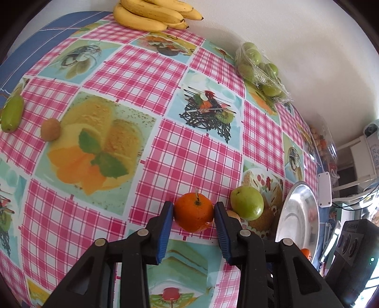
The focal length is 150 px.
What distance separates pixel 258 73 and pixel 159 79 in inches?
8.75

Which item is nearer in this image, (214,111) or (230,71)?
(214,111)

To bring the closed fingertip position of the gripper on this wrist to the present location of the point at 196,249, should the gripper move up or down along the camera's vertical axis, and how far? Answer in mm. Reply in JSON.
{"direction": "down", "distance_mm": 58}

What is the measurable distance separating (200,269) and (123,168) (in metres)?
0.143

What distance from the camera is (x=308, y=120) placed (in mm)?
436

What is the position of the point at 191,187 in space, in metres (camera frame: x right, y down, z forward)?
(-0.001, 0.024, 0.163)

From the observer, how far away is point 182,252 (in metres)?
0.138

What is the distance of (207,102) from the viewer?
21.1 cm

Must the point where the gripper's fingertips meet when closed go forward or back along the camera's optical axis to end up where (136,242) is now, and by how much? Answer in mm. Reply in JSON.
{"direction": "back", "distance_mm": 65}

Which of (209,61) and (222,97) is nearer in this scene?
(222,97)

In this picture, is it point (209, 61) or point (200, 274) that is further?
point (209, 61)

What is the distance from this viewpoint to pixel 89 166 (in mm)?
121

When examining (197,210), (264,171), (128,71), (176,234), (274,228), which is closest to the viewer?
(197,210)

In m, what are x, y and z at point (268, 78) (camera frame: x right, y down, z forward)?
(0.176, -0.204, 0.256)

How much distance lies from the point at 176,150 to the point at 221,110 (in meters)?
0.109

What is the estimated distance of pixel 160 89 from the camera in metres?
0.179

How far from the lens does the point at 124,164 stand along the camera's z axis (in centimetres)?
13.8

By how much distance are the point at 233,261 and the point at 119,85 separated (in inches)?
8.59

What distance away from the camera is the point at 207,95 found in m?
0.215

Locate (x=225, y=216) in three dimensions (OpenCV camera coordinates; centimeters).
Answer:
(2.3, 3.5, 9.6)

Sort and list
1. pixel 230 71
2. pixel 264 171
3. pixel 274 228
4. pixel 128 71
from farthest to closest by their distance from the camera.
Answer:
pixel 230 71, pixel 264 171, pixel 274 228, pixel 128 71

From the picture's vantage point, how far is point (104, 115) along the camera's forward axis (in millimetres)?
138

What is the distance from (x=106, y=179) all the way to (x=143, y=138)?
0.061 m

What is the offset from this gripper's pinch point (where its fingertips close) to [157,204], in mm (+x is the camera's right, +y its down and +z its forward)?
(-35, 4, 12)

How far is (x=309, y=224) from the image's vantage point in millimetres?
259

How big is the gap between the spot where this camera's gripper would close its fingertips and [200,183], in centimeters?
4.3

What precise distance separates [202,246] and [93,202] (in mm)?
127
